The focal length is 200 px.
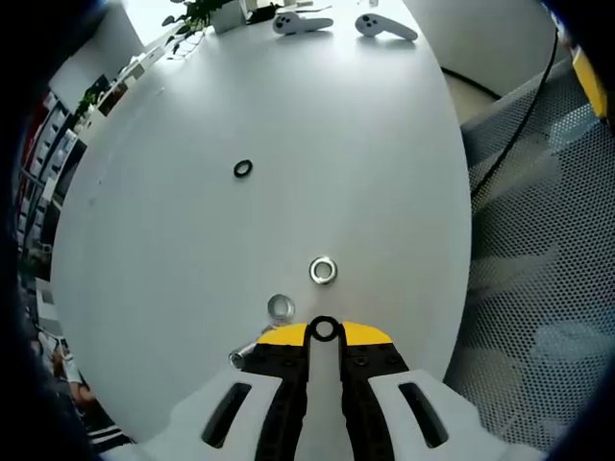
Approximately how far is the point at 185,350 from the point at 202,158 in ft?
0.630

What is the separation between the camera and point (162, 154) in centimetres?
19.6

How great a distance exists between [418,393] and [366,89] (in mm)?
269

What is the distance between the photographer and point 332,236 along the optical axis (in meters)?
0.148

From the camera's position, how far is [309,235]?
0.149m

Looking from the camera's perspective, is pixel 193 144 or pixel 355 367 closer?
pixel 355 367

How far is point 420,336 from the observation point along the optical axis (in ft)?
0.402

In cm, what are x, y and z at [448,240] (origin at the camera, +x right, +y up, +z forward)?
(10.2, -0.5, 14.0)

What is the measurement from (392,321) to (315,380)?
7.1cm

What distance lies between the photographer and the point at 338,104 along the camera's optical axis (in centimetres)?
18.7

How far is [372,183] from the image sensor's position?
15.7cm

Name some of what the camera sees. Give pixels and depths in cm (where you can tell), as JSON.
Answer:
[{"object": "potted plant", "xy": [197, 12]}, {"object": "threaded stud", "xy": [282, 307], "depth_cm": 13.7}, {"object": "broad white table", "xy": [318, 124], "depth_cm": 17.9}, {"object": "black washer", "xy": [325, 329], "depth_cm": 13.0}, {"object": "silver nut", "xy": [323, 272], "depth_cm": 14.2}, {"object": "grey mesh chair", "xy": [538, 288]}]

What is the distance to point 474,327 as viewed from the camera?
0.395 feet

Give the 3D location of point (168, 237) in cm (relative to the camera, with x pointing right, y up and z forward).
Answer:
(-15.0, -0.4, 16.0)

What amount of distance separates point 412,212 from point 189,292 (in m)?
0.197

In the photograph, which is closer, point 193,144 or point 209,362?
point 209,362

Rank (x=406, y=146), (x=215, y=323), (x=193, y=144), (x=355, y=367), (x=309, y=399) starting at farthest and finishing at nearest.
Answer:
(x=193, y=144) > (x=406, y=146) > (x=215, y=323) > (x=309, y=399) > (x=355, y=367)

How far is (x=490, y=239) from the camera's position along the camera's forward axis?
13.2 centimetres
